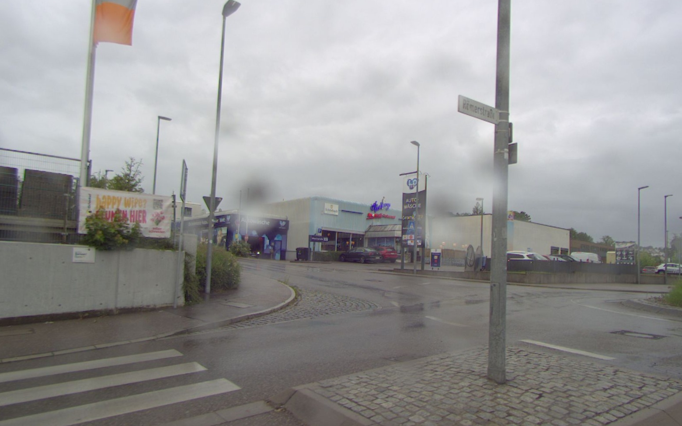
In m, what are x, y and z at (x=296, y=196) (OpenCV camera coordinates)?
(-4.71, -1.68, 45.26)

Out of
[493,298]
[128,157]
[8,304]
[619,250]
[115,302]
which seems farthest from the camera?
[619,250]

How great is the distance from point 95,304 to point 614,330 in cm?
1056

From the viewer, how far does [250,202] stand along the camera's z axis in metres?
52.8

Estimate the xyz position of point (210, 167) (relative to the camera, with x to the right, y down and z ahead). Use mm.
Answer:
(-3786, -1241, 12276)

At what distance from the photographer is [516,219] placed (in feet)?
197

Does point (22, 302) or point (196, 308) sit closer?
point (22, 302)

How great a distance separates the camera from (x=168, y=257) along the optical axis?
987 centimetres

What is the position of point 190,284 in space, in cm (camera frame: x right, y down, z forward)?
(-374, 170, 1043)

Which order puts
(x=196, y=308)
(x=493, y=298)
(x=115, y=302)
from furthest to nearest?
(x=196, y=308) > (x=115, y=302) > (x=493, y=298)

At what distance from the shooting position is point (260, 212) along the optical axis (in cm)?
4456

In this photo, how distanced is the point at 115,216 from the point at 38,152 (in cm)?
197

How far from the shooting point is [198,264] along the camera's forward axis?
12031 millimetres

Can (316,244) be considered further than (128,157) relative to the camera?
Yes

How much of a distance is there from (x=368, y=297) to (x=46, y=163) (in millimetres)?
8933

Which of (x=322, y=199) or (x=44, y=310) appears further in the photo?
(x=322, y=199)

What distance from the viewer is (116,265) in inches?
360

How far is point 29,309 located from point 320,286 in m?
9.29

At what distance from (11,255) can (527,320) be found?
10551mm

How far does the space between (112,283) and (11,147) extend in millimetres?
3392

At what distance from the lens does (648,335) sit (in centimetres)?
815

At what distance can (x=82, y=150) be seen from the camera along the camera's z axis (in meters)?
9.28

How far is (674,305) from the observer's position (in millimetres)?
12916
